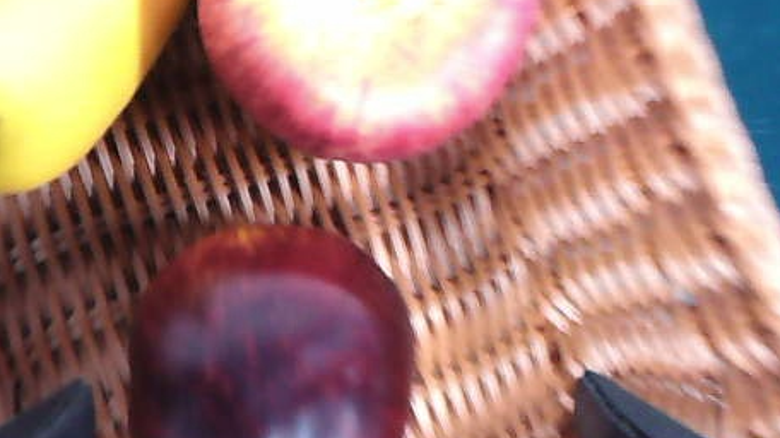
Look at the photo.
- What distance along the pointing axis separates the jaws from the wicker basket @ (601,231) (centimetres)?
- Approx. 6.6cm.
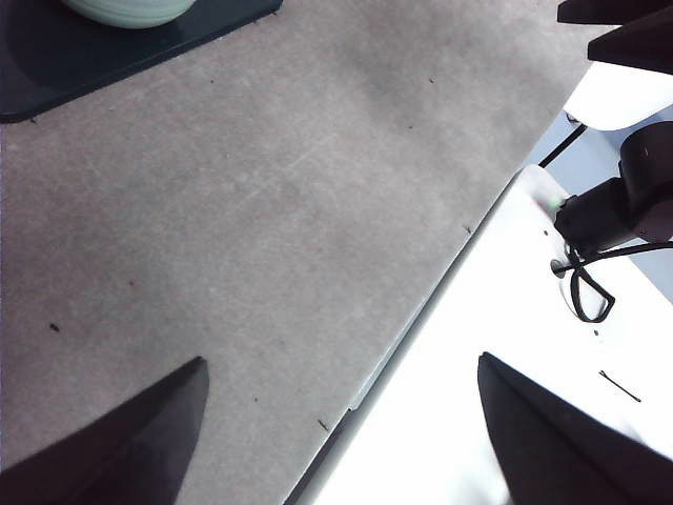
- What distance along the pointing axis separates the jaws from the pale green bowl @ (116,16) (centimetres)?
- Approx. 21.8cm.
